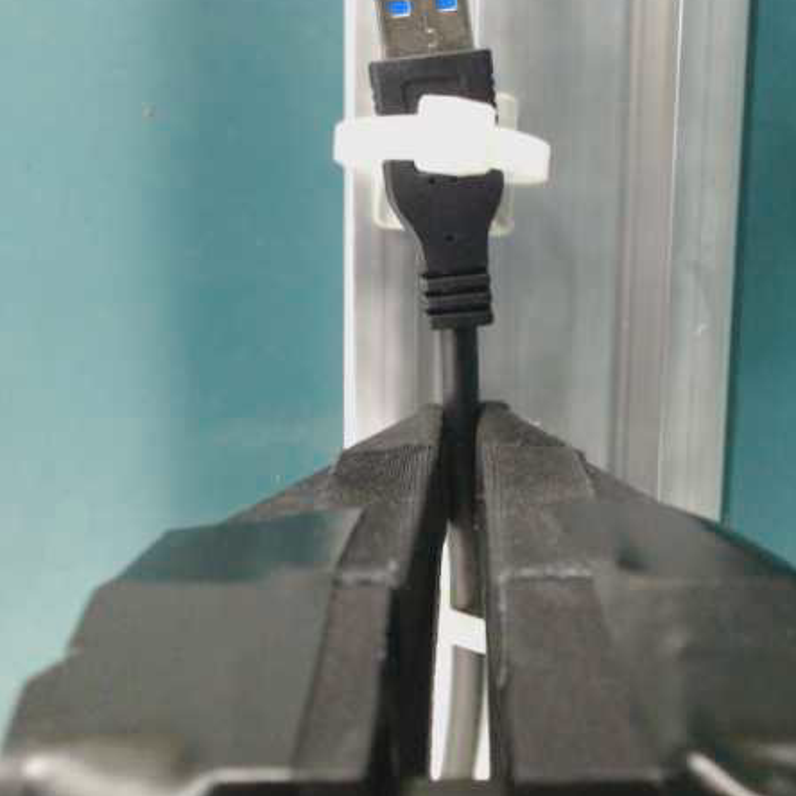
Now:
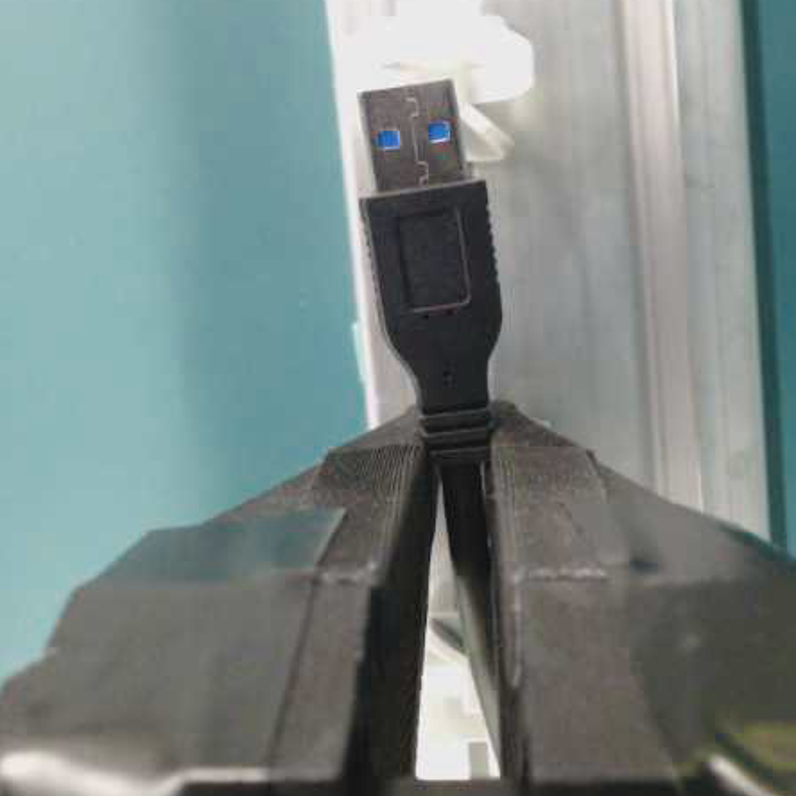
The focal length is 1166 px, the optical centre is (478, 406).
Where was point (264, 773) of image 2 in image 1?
on the gripper
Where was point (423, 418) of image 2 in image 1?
moved
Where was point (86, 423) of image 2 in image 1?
out of view
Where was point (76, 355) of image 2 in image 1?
out of view
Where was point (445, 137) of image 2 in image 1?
moved
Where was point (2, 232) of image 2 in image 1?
out of view
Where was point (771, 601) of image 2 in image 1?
on the gripper
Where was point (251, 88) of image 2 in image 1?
out of view
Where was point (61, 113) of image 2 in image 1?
out of view
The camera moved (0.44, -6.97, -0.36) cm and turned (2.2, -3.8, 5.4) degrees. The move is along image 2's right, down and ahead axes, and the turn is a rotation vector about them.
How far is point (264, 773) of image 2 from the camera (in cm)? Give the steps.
Match in image 1: it moves with the camera, so can't triangulate
Depth by eye ≈ 7.8 cm
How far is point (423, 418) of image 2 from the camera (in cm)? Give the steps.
Match in image 1: it moved, so can't triangulate
Depth by eye ≈ 13.0 cm
